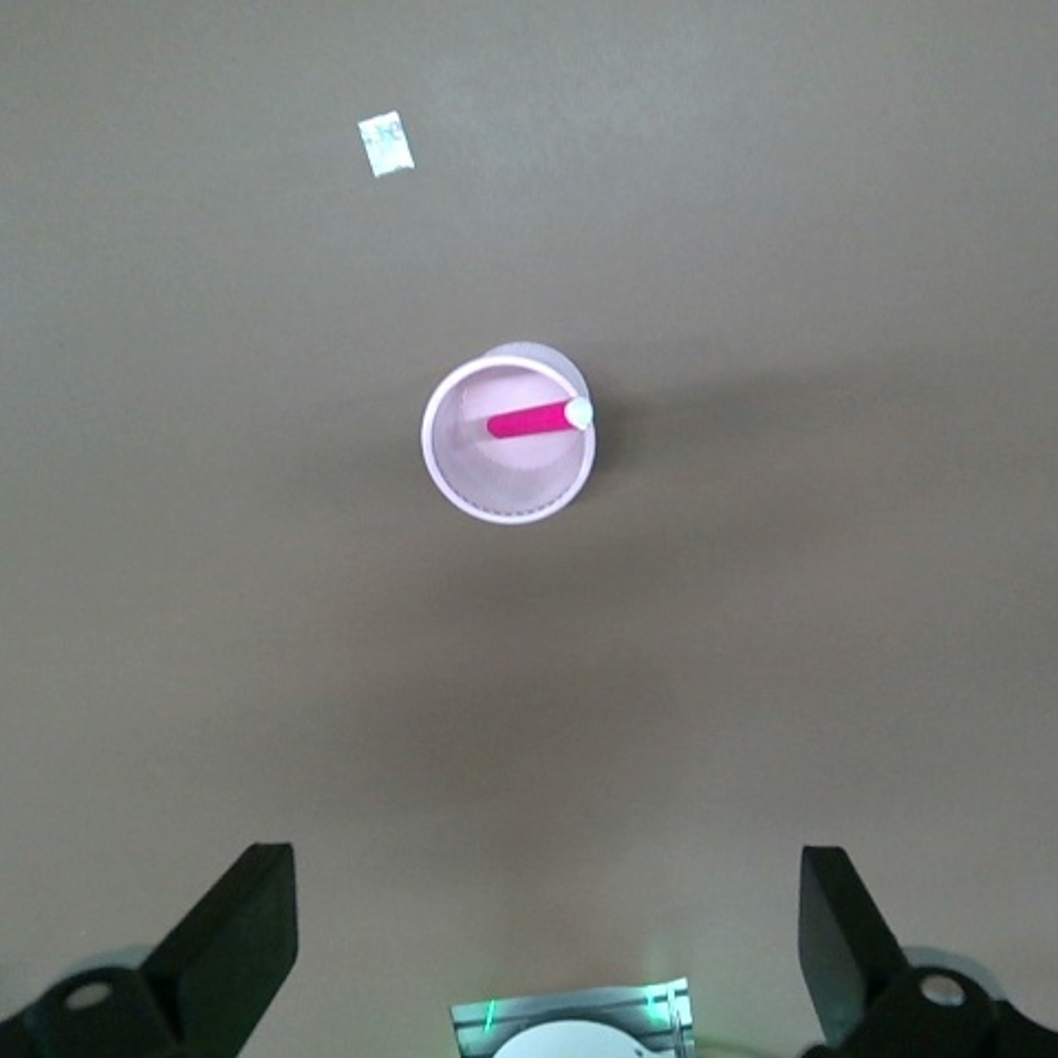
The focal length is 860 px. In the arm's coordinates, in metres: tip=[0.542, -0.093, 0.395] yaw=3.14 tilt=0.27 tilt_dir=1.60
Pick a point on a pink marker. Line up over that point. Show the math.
Pink marker: at (571, 413)
Spot straight below the gripper: (580, 452)
Offset right in the picture ≈ -0.003 m
Offset up in the picture ≈ 0.025 m
Picture right, in the arm's axes = (cos(yaw), sin(yaw)) = (cos(3.14), sin(3.14)) = (-1.000, 0.002)
Picture up, in the arm's axes = (-sin(yaw), cos(yaw)) = (-0.002, -1.000)
Move = offset right · picture right + offset up · picture up = -0.003 · (-1.000, 0.002) + 0.025 · (-0.002, -1.000) = (0.003, -0.025) m
Goal = tip + move = (0.542, -0.093) + (0.003, -0.025) = (0.545, -0.118) m
Length of the move = √(0.003² + (-0.025)²) = 0.025 m
Lined up already (within 0.02 m)? 0.025 ≥ 0.02, so no
